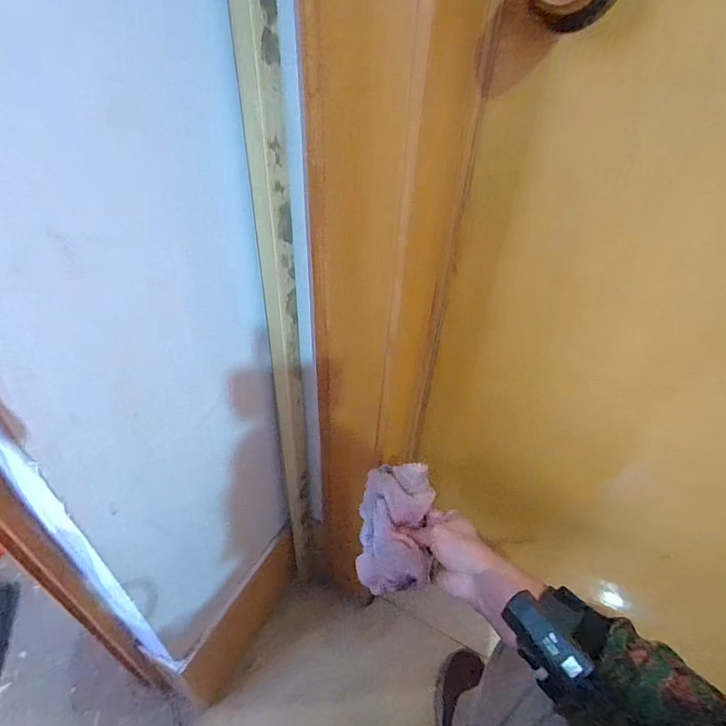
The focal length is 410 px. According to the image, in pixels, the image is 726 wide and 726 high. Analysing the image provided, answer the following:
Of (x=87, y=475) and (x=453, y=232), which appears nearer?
(x=87, y=475)

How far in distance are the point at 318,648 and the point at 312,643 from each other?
1.5 cm

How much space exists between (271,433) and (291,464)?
0.06 metres

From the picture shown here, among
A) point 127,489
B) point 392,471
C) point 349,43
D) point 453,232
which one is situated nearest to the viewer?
point 349,43

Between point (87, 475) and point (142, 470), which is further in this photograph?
point (142, 470)

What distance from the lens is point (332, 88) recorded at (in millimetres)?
302

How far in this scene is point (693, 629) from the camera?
572 mm

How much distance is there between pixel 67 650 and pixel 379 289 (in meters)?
0.91

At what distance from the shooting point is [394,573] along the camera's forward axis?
440 mm

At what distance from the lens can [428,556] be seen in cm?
45.7

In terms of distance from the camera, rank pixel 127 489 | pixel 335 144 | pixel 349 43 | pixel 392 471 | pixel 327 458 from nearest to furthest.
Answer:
pixel 349 43 → pixel 335 144 → pixel 127 489 → pixel 392 471 → pixel 327 458

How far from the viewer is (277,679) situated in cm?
75.8

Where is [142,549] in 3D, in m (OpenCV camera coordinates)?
(-0.230, 0.194, 0.423)

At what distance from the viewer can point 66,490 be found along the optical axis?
12.53 inches

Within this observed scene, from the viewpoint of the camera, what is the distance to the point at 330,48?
28.7cm

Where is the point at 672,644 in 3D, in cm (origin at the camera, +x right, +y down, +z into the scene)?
(45.9, 41.8, 60.3)

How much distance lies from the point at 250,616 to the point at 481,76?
91.3 cm

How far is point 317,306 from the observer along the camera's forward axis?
0.43 meters

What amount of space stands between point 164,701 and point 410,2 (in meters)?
0.99

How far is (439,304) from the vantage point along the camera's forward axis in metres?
0.51

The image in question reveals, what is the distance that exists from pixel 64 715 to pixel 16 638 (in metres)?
0.18

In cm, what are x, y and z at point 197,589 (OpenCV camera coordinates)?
(-22.7, 31.2, 55.9)

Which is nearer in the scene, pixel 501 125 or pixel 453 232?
pixel 501 125
